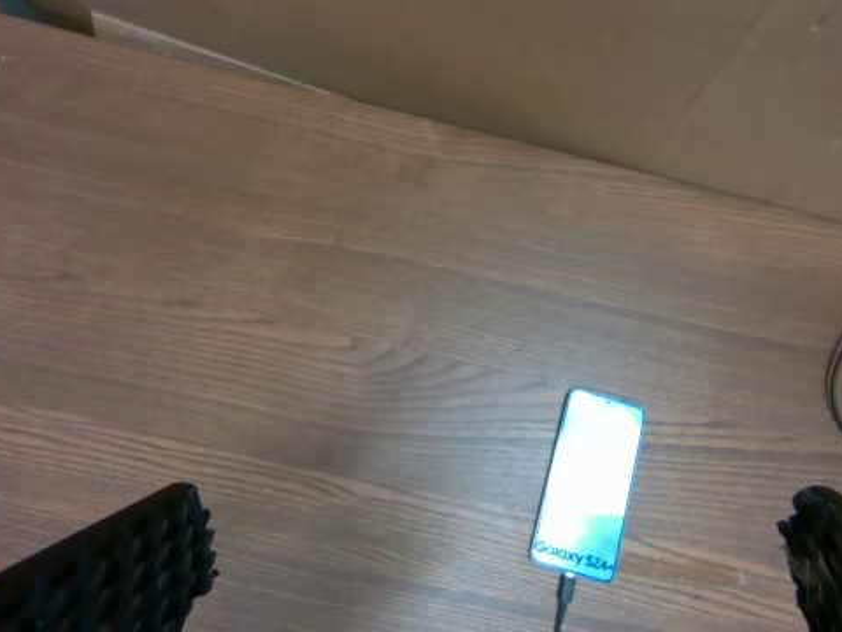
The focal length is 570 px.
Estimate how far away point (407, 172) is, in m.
0.589
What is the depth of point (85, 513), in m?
0.455
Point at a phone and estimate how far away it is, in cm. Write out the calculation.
Position in the image: (583, 508)
Edges: (570, 570), (610, 398)
Apparent size = √((610 - 570)² + (570 - 398)²) = 177 px
Physical size ≈ 15.5 cm
Distance = focal length · physical size / apparent size = 570 · 15.5 / 177 = 49.9 cm
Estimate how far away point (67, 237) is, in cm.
52.1
